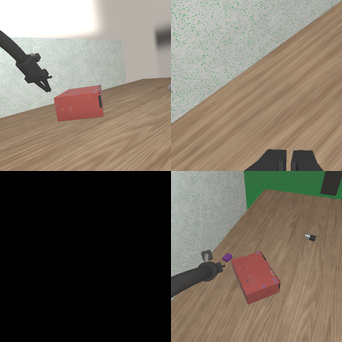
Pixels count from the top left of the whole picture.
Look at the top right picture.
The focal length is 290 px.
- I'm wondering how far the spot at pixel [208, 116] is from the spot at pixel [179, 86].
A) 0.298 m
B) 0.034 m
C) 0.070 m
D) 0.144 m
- A)
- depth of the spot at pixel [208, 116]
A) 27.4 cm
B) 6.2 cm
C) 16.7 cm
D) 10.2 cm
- A)
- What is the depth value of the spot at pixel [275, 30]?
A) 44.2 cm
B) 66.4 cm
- B)
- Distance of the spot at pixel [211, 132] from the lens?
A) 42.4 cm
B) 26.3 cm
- B)
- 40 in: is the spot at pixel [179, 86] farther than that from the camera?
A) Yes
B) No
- B)
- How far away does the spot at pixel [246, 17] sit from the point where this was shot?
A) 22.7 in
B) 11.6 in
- A)
